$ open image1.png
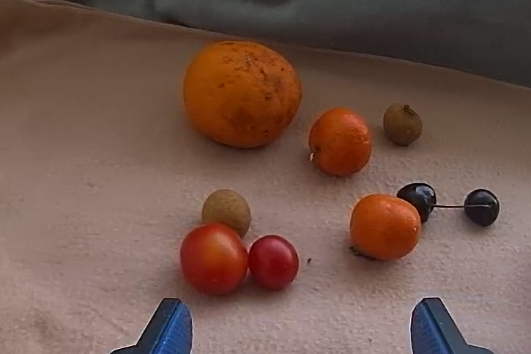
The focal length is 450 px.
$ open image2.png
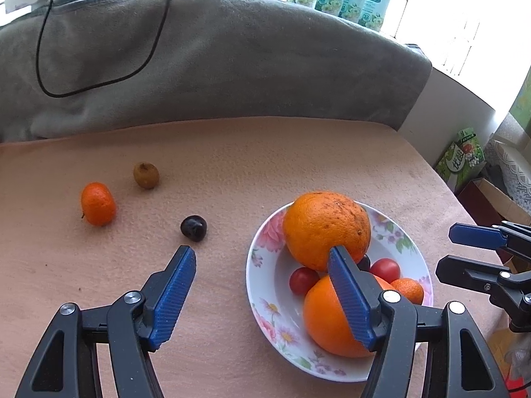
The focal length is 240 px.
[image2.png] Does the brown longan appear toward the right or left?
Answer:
left
